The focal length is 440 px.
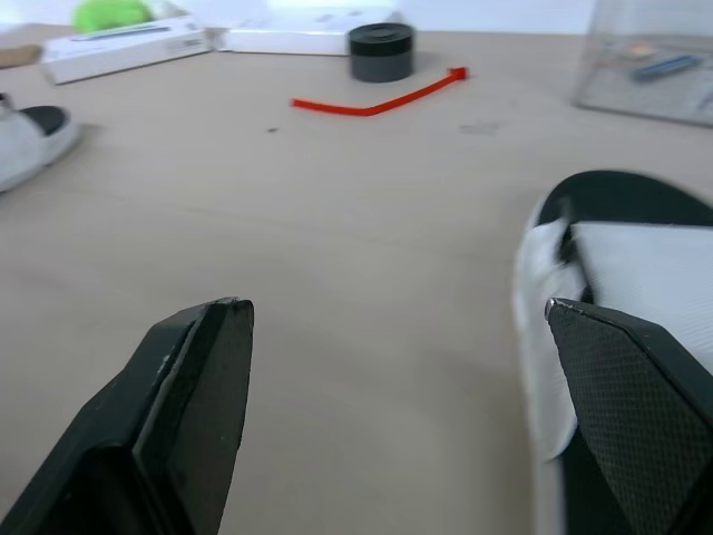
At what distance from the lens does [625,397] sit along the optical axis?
0.073 meters

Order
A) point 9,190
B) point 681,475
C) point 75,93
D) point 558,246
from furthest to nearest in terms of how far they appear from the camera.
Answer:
point 75,93
point 9,190
point 558,246
point 681,475

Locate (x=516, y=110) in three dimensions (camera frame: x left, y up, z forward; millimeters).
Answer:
(-122, 124, 336)

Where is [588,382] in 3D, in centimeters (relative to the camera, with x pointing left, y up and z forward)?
(-4.5, -2.2, 8.4)

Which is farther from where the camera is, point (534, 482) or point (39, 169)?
point (39, 169)

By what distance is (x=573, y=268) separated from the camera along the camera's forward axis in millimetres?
162

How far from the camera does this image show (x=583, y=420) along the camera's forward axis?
86 millimetres

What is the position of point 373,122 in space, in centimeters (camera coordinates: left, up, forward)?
(-1.2, 11.7, 34.3)

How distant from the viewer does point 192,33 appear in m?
0.533

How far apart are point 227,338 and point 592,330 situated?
0.070 m

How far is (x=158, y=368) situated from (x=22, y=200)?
32.4 centimetres

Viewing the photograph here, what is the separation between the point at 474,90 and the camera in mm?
372

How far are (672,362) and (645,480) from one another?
0.062ft

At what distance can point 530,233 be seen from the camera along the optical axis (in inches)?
7.77

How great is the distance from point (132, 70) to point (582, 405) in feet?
1.958

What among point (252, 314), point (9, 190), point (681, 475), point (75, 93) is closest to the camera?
point (681, 475)

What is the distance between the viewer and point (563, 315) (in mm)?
96

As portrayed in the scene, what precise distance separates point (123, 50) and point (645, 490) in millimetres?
626

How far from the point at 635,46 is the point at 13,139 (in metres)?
0.466

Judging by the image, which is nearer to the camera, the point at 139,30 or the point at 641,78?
the point at 641,78

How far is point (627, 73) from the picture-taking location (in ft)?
1.073

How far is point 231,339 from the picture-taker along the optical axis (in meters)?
0.082

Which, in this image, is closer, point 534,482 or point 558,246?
point 534,482
